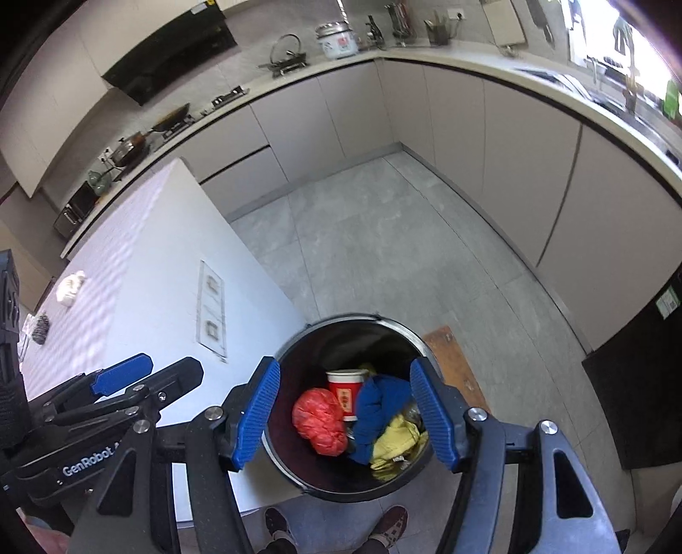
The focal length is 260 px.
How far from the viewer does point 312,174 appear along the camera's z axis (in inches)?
69.18

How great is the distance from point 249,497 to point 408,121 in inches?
72.25

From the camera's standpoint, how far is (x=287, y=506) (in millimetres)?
761

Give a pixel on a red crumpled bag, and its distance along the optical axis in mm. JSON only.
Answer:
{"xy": [319, 422], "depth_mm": 355}

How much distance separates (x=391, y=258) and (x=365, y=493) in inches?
44.19

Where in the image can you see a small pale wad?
[72, 284]

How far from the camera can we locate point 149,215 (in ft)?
1.054

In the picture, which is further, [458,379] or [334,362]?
[458,379]

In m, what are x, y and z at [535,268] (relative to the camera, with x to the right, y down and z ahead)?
(0.850, -0.112, 0.921)

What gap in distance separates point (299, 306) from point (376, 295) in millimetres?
375

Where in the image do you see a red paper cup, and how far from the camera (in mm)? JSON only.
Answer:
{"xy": [345, 392], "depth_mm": 391}

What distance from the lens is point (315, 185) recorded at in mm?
1778

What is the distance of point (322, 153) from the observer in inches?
64.40

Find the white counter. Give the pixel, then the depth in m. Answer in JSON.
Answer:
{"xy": [153, 264], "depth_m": 0.305}

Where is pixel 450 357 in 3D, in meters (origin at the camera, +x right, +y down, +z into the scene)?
(0.232, 0.135, 0.514)

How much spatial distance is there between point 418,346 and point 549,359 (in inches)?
35.15

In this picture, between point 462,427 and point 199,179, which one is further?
point 199,179

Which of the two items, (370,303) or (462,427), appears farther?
(370,303)

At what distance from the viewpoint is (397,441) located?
334 mm

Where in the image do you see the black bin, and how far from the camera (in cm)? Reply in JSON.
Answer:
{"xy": [384, 322], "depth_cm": 33.3}

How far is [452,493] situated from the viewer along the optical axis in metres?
0.649

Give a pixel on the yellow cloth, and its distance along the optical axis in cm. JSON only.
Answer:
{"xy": [397, 443], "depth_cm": 33.3}

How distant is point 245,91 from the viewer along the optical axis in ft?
4.050
